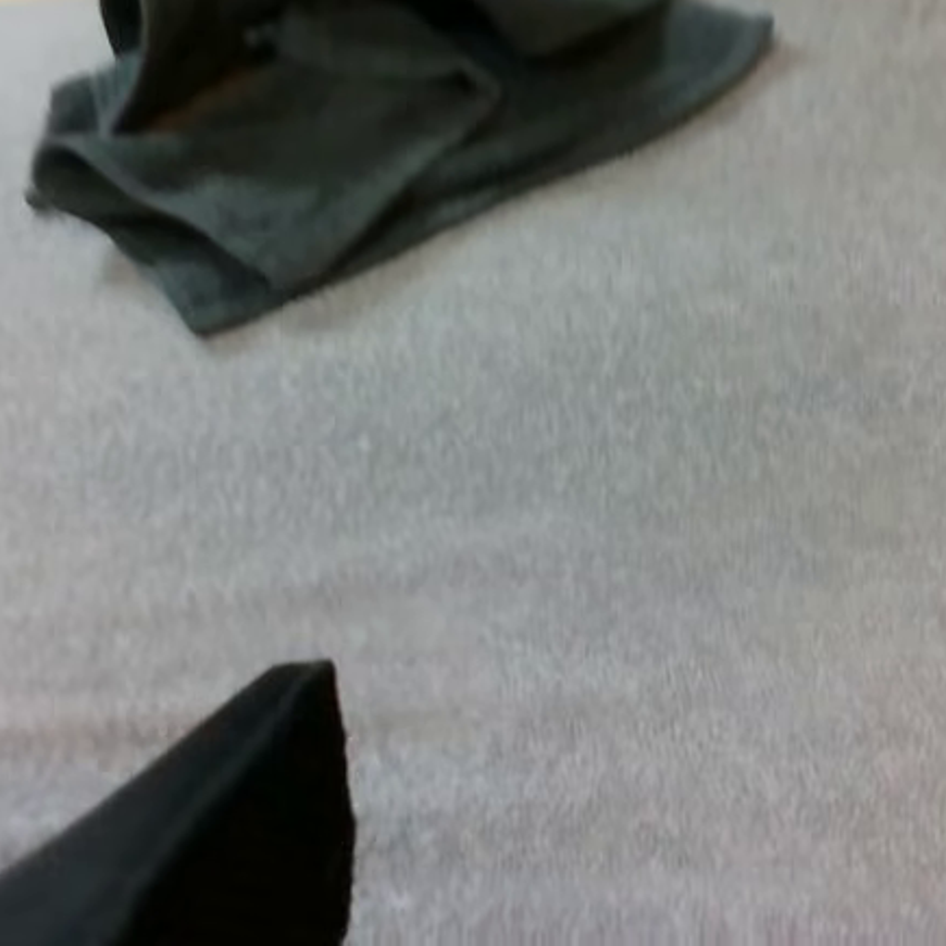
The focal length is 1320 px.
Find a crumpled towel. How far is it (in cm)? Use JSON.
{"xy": [359, 79], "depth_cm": 53.9}
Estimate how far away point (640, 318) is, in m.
0.464
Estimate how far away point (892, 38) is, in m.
0.551
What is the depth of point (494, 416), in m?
0.443
